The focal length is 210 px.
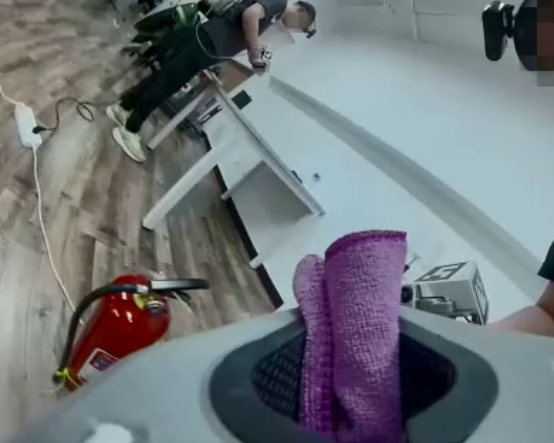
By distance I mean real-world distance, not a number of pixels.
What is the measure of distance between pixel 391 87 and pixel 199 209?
2090 mm

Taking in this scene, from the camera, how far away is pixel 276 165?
1.170m

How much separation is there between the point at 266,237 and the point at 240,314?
0.773 meters

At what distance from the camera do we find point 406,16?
61.68 inches

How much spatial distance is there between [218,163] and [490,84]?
10.390 feet

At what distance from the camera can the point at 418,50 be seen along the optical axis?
1.653 metres

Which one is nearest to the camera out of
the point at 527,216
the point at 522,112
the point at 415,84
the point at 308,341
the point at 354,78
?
the point at 308,341

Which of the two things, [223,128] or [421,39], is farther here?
[223,128]

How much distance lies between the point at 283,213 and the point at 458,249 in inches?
54.51

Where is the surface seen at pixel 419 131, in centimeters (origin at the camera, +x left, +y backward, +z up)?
(-107.8, -133.0, 71.2)

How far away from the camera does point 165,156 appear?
73.82 inches

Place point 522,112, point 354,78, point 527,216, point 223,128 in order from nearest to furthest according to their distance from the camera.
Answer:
point 527,216 < point 522,112 < point 354,78 < point 223,128

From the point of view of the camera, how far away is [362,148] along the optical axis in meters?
1.710

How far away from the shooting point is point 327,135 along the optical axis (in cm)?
199.9

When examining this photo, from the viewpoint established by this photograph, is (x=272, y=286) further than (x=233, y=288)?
Yes

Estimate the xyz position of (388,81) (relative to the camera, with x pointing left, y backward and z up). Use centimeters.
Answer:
(-104.7, -169.9, 143.2)

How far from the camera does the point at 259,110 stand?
2.863m

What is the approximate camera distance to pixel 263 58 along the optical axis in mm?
1277

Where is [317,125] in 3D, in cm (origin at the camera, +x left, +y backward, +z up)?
(-39.3, -213.4, 102.3)

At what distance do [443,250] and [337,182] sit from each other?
0.989 metres

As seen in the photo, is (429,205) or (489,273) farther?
(429,205)

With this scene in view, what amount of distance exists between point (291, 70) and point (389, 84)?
1.639 meters

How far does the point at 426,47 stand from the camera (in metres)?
1.607
